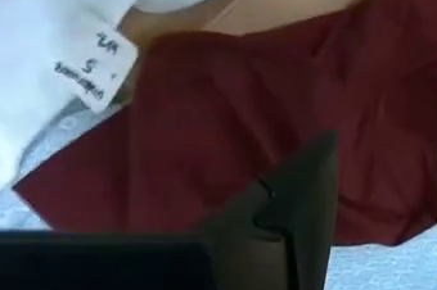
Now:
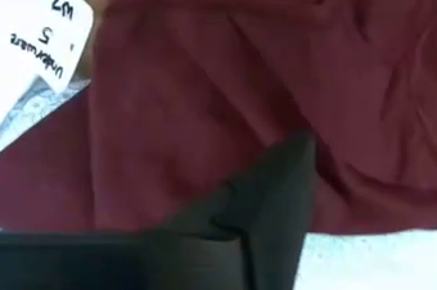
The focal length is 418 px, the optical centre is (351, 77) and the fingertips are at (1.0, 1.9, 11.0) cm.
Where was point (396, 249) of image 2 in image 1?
[365, 260]
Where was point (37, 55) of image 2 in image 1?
[79, 82]
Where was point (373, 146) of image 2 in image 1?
[347, 170]
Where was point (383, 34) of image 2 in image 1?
[358, 84]
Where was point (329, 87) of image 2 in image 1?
[318, 120]
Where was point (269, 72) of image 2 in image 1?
[275, 106]
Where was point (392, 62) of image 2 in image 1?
[366, 105]
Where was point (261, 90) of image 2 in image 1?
[267, 121]
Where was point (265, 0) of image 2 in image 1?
[274, 50]
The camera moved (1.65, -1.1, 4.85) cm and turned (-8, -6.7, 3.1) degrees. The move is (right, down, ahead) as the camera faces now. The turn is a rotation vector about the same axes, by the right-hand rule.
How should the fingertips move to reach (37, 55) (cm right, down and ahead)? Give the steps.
Same point in image 1: (79, 82)
Lens distortion: small
Corrected for the turn = (79, 82) rotated by (8, 6.7, -3.1) degrees = (142, 38)
Disparity in x = 142 - 37 = 105 px
Pixels from centre = 142 - 351 = -209 px
Depth = (focal length × move right - pixels from centre × move ahead) / disparity = (418 × 1.65 - (-209) × 4.85) / 105 = (689.7 - (-1013.65)) / 105 = 1703.35 / 105 = 16.2 cm
Right of the camera = (x - centre x) × depth / focal length = (37 - 351) × 16.2 / 418 = -12.2 cm
Down from the camera = (y - centre y) × depth / focal length = (55 - 77) × 16.2 / 418 = -0.9 cm
From the fingertips = (right, down, depth) - fingertips = (-12.2, -0.9, 16.2) - (1.0, 1.9, 11.0) = (-13.2, -2.8, 5.2) cm
Would closing now pinch that exact spot? no
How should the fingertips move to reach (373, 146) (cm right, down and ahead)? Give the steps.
Same point in image 1: (347, 170)
Lens distortion: small
Corrected for the turn = (347, 170) rotated by (8, 6.7, -3.1) degrees = (399, 109)
Disparity in y = 109 - 146 = -37 px
Pixels from centre = 109 - 77 = 32 px
Depth = (focal length × move down - pixels from centre × move ahead) / disparity = (418 × (-1.1) - 32 × 4.85) / (-37) = (-459.8 - 155.2) / (-37) = -615 / (-37) = 16.6 cm
Right of the camera = (x - centre x) × depth / focal length = (373 - 351) × 16.6 / 418 = 0.9 cm
Down from the camera = (y - centre y) × depth / focal length = (146 - 77) × 16.6 / 418 = 2.7 cm
From the fingertips = (right, down, depth) - fingertips = (0.9, 2.7, 16.6) - (1.0, 1.9, 11.0) = (-0.1, 0.8, 5.6) cm
Would closing now pinch that exact spot? no
